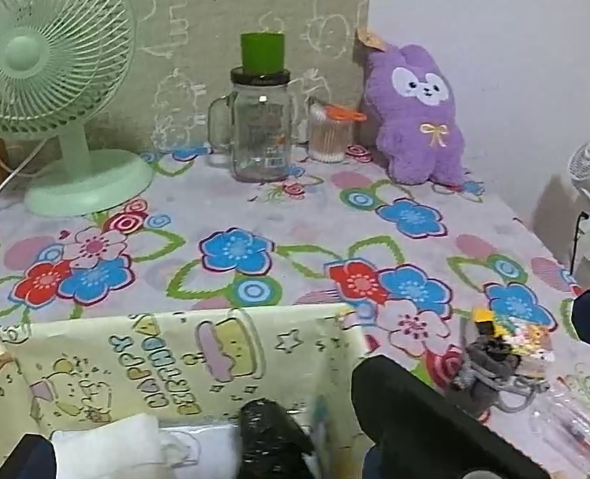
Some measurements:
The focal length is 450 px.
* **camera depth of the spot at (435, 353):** 341 mm.
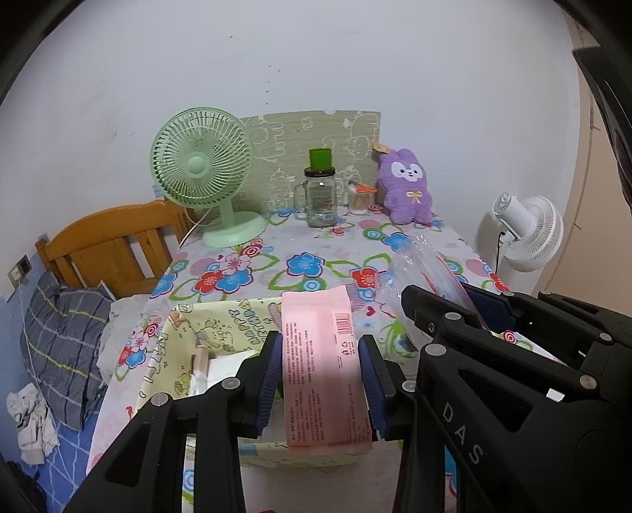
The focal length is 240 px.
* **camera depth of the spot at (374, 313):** 356 mm.
